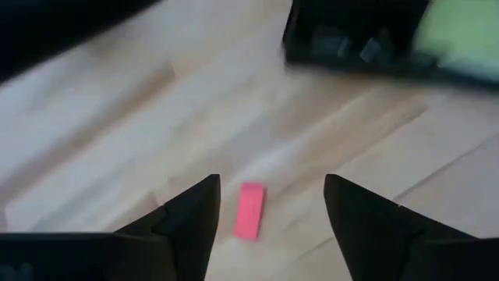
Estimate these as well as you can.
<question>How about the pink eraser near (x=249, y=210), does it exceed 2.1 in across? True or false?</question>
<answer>false</answer>
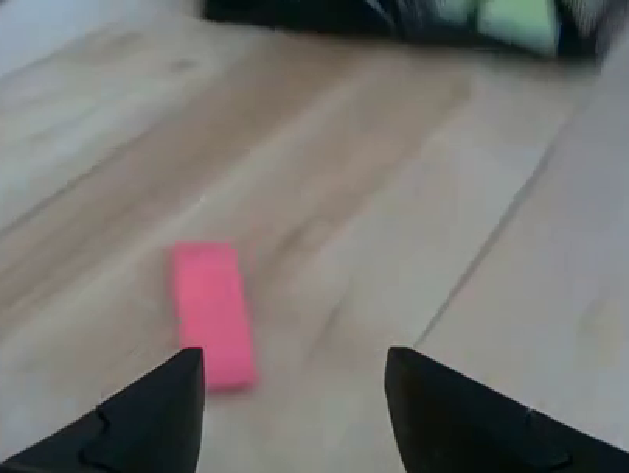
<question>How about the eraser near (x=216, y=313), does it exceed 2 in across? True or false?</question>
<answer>false</answer>
